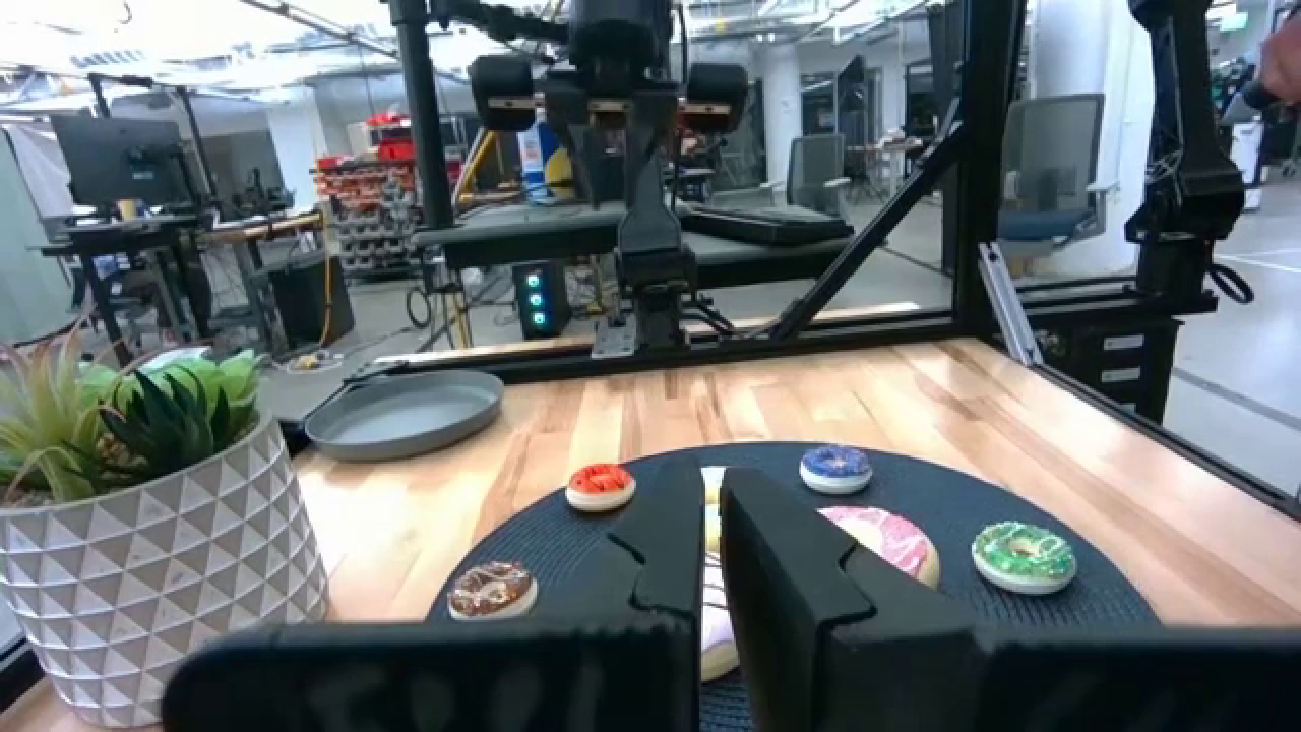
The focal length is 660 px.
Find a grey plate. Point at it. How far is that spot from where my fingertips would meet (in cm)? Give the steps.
Where the fingertips would meet: at (717, 487), depth ≈ 11.0 cm
Grey plate: at (403, 415), depth ≈ 70.0 cm
Forward = object depth - fingertip depth = 70.0 - 11.0 = 59.0 cm
Right of the fingertips ≈ -27.9 cm
Down from the fingertips ≈ 2.7 cm
Total distance = sqrt(forward^2 + right^2 + down^2) = sqrt(59.0^2 + (-27.9)^2 + 2.7^2) = 65.3 cm
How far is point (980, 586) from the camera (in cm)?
36.0
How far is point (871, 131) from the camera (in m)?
4.346
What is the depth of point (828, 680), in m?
0.059
